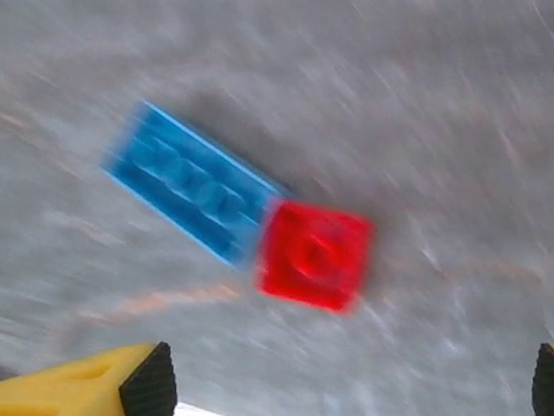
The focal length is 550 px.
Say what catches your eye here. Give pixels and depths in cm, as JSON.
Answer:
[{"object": "blue brick", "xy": [193, 181], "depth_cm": 20.6}, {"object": "small red brick", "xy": [315, 253], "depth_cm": 18.9}]

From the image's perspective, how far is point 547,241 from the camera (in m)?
0.18

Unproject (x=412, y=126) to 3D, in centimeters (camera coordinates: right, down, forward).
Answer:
(5.0, -3.0, 19.9)

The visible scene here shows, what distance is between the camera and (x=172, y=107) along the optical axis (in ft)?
0.77

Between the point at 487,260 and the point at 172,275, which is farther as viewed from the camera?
the point at 172,275

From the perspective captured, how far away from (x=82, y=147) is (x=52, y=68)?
41 mm

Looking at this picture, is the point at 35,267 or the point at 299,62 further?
the point at 35,267

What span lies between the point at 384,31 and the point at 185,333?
0.463 feet

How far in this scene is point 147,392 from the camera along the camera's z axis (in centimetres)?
8.8

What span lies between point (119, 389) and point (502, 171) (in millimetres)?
153

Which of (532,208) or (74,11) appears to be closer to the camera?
(532,208)

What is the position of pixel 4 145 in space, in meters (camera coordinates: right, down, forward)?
(-0.121, -0.029, 0.263)

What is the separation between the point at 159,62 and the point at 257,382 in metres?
0.14

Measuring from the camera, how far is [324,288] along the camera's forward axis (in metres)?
0.19

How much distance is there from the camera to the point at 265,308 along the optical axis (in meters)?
0.22

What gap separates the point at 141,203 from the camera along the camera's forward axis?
0.24 metres

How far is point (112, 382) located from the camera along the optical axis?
0.08 metres

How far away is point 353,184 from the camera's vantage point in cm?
20.6
